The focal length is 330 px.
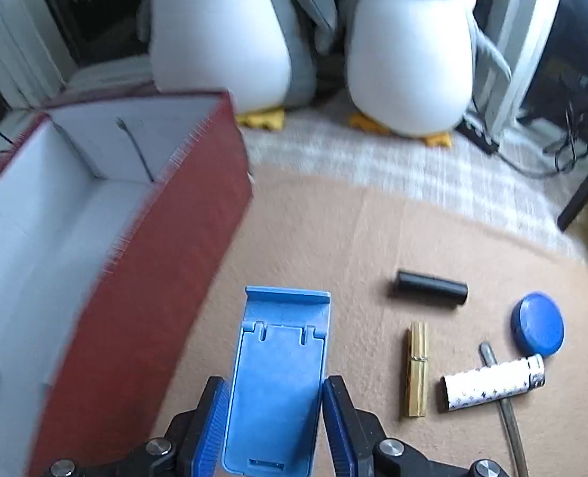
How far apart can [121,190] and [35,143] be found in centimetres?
10.1

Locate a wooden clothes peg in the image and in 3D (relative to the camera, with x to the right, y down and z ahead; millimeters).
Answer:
(418, 371), at (77, 77, 176)

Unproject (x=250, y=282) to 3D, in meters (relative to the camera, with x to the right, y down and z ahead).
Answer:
(-0.030, 0.030, 0.225)

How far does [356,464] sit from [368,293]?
0.159 m

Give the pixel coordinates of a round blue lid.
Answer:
(537,324)

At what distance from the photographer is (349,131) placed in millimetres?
317

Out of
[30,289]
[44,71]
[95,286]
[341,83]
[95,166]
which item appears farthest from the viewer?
[44,71]

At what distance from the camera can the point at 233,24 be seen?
23.8 centimetres

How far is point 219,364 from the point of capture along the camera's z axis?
0.193m

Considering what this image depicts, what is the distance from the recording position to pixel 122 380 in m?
0.134

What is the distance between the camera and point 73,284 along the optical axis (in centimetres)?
23.0

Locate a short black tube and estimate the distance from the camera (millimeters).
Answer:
(431, 290), 204 millimeters

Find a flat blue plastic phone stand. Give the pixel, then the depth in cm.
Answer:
(278,384), 11.1 cm

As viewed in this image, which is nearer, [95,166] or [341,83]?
[95,166]

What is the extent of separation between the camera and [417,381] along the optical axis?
0.172 meters

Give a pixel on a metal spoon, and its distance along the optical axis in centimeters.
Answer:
(513, 426), 15.7 centimeters

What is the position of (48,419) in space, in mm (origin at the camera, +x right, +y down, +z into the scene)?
(-95, 65, 85)

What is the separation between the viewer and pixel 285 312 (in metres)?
0.126

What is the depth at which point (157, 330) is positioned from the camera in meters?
0.162

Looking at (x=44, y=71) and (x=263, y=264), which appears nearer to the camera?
(x=263, y=264)

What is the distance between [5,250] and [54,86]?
1.421ft

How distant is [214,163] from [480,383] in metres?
0.213
